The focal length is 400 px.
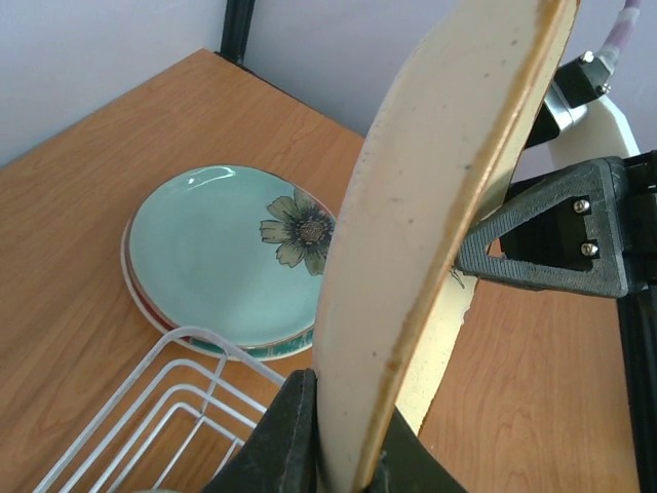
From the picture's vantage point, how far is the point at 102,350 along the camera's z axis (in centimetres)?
31.6

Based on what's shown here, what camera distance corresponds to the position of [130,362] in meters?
0.318

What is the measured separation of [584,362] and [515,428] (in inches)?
5.99

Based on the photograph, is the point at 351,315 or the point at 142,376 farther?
the point at 142,376

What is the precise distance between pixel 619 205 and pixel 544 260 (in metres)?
0.043

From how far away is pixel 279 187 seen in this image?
435mm

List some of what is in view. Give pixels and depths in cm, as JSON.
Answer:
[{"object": "teal plates", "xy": [210, 256], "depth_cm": 37.7}]

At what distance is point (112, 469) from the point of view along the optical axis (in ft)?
0.898

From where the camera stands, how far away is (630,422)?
17.68 inches

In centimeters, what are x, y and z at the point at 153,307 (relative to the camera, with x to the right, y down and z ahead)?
(-13.5, 4.7, 31.5)

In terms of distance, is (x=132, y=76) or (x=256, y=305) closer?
(x=256, y=305)

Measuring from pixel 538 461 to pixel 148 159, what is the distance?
50.6 cm

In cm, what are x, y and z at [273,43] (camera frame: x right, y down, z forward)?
(-8.1, -31.9, 62.4)

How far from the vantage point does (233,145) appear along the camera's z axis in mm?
493

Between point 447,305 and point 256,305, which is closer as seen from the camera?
point 447,305

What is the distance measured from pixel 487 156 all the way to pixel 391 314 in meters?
0.025

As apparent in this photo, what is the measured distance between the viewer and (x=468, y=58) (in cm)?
6.3

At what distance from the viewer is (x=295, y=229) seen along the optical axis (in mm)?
422
